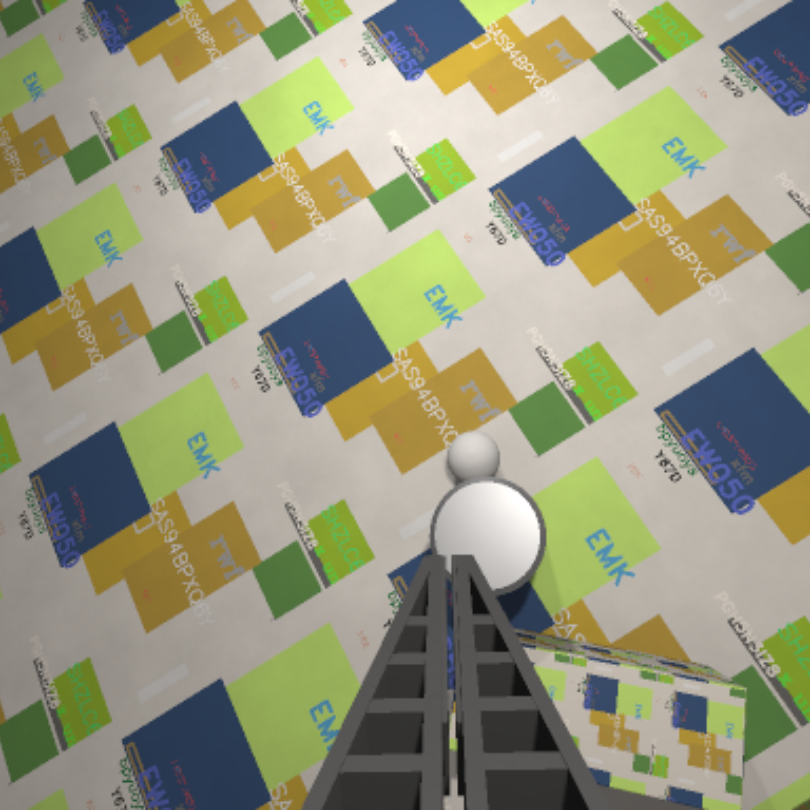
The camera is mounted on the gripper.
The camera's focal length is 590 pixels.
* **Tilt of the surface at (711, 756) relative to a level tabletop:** 0°
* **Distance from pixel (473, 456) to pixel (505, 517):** 3 in
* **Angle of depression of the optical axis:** 71°
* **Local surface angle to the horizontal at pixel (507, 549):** 0°
